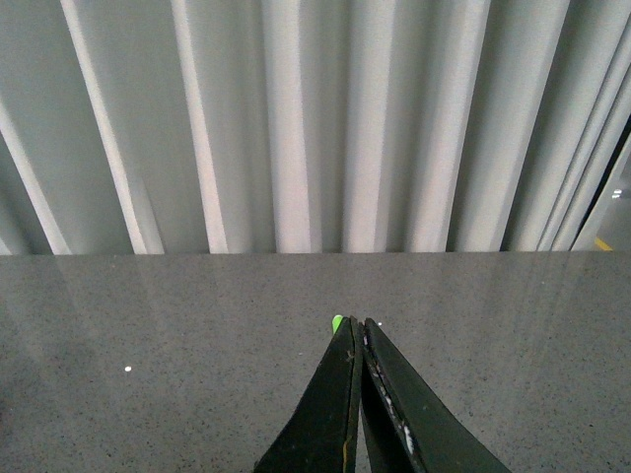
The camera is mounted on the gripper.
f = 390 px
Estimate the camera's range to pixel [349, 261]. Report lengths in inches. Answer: About 24.7 inches.
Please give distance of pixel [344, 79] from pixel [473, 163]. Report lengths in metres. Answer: The distance is about 0.228 metres.
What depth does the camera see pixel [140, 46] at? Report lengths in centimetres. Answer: It's 50.5 centimetres away.
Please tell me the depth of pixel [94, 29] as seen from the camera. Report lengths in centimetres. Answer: It's about 45.9 centimetres away.
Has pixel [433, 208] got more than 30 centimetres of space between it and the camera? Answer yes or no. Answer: Yes.
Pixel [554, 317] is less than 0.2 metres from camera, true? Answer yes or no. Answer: No.
